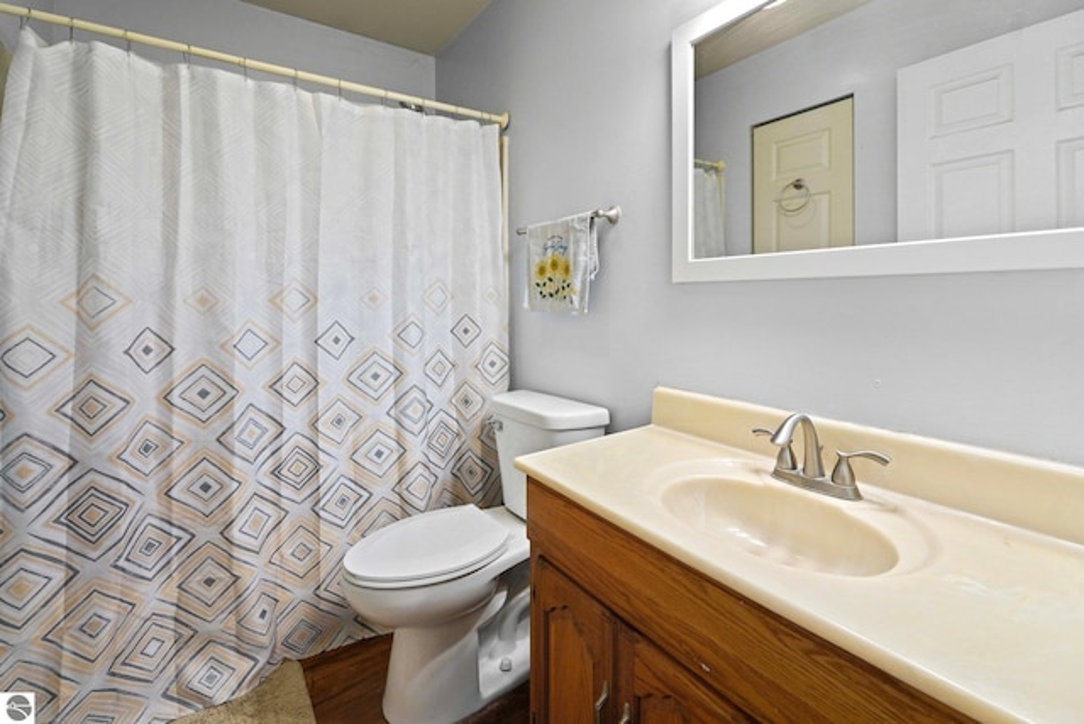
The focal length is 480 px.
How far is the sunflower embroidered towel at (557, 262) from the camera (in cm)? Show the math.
Edges: (565, 216), (565, 313)
True size ≈ 31.1 cm
Size in pixels = 313 - 216 = 97 px
Distance from the camera = focal length × true size / size in pixels = 480 × 31.1 / 97 = 153.9 cm
